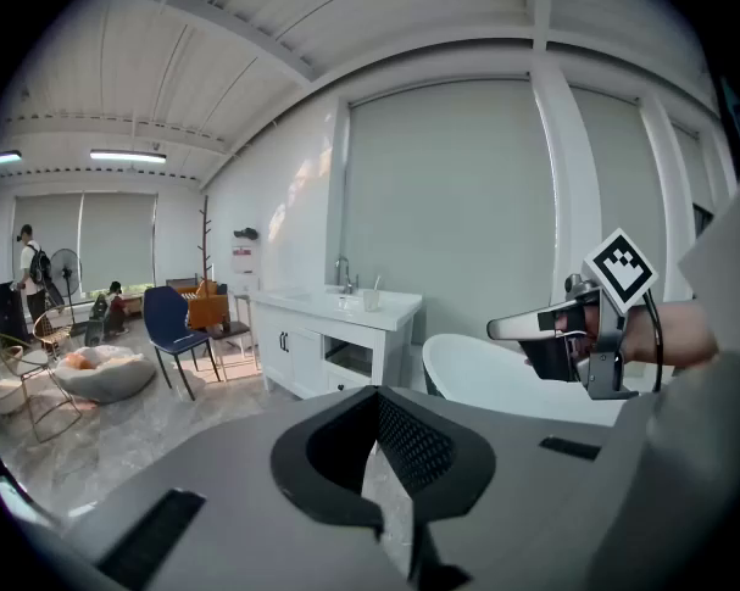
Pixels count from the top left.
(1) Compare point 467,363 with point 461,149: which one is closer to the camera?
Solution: Point 467,363
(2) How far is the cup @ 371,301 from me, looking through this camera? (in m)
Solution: 0.877 meters
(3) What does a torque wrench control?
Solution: How tightly a bolt is turned
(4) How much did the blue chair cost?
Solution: The photo can't tell us the blue chair's price.
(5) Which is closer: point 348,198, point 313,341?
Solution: Point 313,341
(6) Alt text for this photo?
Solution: Fisheye view of a bright room with a white sink cabinet, a white tub, chairs, and an arm wearing a device with a black-and-white marker.
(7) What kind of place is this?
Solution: It's a bright indoor room with white walls, large windows with blinds, and assorted furniture.
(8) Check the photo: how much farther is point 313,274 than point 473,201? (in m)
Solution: 0.501 meters
